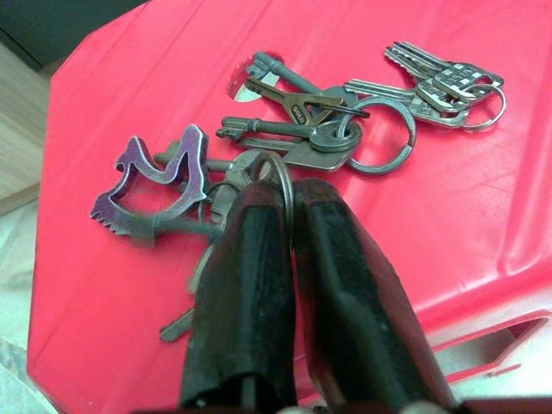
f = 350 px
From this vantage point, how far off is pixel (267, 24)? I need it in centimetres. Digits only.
19.3
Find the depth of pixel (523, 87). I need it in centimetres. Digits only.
12.0
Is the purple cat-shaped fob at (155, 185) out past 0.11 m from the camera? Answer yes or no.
Yes
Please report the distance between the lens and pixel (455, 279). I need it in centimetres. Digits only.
9.7
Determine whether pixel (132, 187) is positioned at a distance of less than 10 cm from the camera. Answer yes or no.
No
